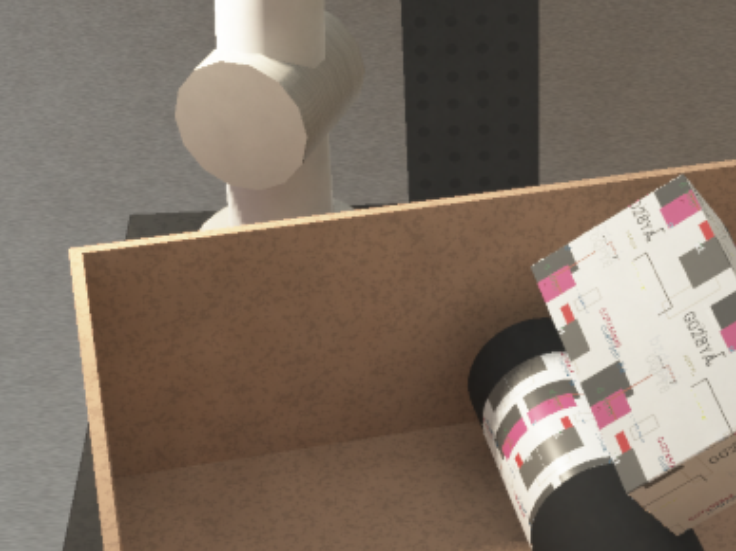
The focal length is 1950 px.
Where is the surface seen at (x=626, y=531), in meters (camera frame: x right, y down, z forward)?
(0.139, 0.137, 1.042)

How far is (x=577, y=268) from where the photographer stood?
107.6cm

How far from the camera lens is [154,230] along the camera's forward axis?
1517mm

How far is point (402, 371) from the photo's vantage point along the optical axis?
1249 millimetres

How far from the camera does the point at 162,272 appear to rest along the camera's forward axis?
3.864 feet

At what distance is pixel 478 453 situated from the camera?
1251mm

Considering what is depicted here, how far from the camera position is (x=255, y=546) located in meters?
1.185

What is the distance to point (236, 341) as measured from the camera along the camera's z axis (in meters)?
1.213

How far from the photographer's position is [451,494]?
1217 millimetres

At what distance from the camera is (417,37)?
116.26 inches
